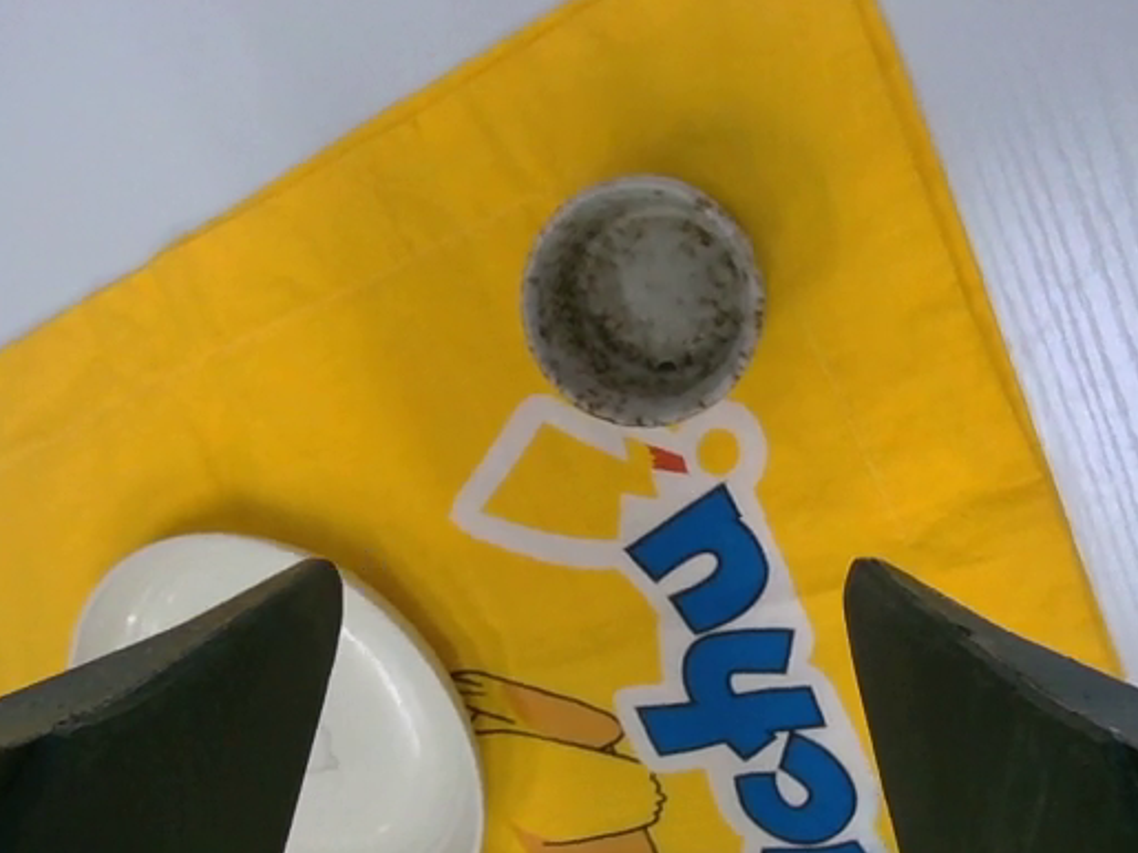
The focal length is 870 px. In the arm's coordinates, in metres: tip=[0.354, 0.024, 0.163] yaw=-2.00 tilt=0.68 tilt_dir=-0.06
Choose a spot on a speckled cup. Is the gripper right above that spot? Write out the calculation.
Speckled cup: pixel (644, 286)
Where the gripper would land: (720, 412)
Gap right in the picture ≈ -0.025 m
Gap up in the picture ≈ 0.041 m
Picture right, in the arm's axes = (cos(yaw), sin(yaw)) = (cos(-2.00), sin(-2.00)) = (-0.416, -0.909)
Picture up, in the arm's axes = (-sin(yaw), cos(yaw)) = (0.909, -0.416)
Move = gap right * picture right + gap up * picture up = -0.025 * (-0.416, -0.909) + 0.041 * (0.909, -0.416) = (0.048, 0.006) m
New position = tip + move = (0.354, 0.024) + (0.048, 0.006) = (0.402, 0.030) m
Distance to move = sqrt(0.048^2 + 0.006^2) = 0.048 m
Lined up (within 0.02 m)? 0.048 >= 0.02, so no
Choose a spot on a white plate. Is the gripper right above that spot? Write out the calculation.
White plate: pixel (387, 823)
Where the gripper would land: (720, 412)
Gap right in the picture ≈ -0.138 m
Gap up in the picture ≈ -0.194 m
Picture right, in the arm's axes = (cos(yaw), sin(yaw)) = (cos(-2.00), sin(-2.00)) = (-0.416, -0.909)
Picture up, in the arm's axes = (-sin(yaw), cos(yaw)) = (0.909, -0.416)
Move = gap right * picture right + gap up * picture up = -0.138 * (-0.416, -0.909) + (-0.194) * (0.909, -0.416) = (-0.119, 0.206) m
New position = tip + move = (0.354, 0.024) + (-0.119, 0.206) = (0.235, 0.230) m
Distance to move = sqrt((-0.119)^2 + 0.206^2) = 0.238 m
Lined up (within 0.02 m)? 0.238 >= 0.02, so no
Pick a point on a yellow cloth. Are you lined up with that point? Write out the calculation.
Yellow cloth: pixel (314, 378)
Where the gripper would land: (720, 412)
Gap right in the picture ≈ -0.155 m
Gap up in the picture ≈ 0.002 m
Picture right, in the arm's axes = (cos(yaw), sin(yaw)) = (cos(-2.00), sin(-2.00)) = (-0.416, -0.909)
Picture up, in the arm's axes = (-sin(yaw), cos(yaw)) = (0.909, -0.416)
Move = gap right * picture right + gap up * picture up = -0.155 * (-0.416, -0.909) + 0.002 * (0.909, -0.416) = (0.066, 0.140) m
New position = tip + move = (0.354, 0.024) + (0.066, 0.140) = (0.420, 0.164) m
Distance to move = sqrt(0.066^2 + 0.140^2) = 0.155 m
Lined up (within 0.02 m)? 0.155 >= 0.02, so no
